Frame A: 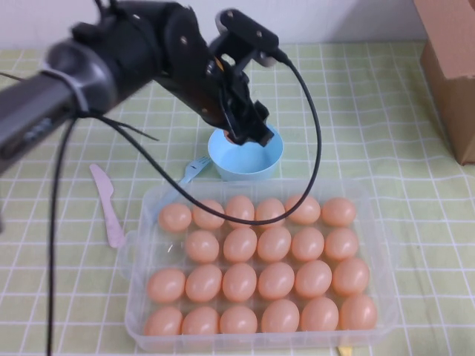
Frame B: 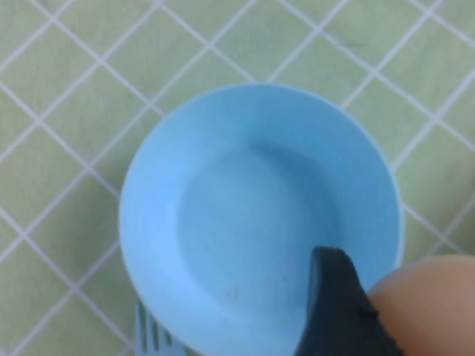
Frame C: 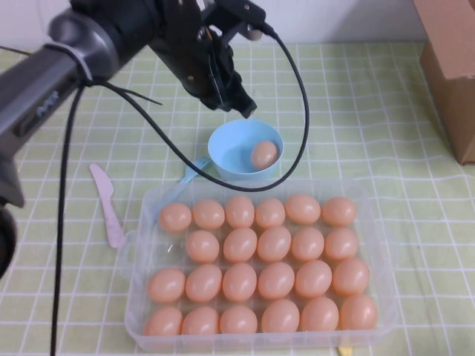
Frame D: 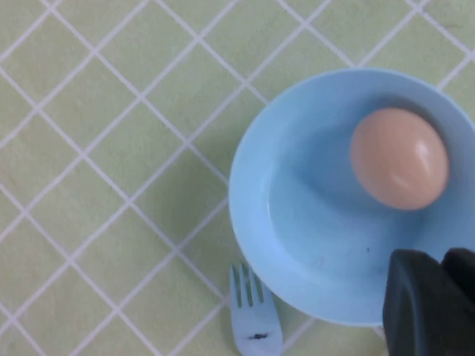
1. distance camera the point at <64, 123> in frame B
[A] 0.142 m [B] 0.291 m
[B] 0.291 m
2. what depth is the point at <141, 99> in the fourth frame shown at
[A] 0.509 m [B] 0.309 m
[B] 0.309 m
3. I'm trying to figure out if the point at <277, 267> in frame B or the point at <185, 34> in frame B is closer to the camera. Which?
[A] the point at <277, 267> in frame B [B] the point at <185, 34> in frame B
[A] the point at <277, 267> in frame B
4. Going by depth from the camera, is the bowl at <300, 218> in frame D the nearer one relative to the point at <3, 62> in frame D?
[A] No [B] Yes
[B] Yes
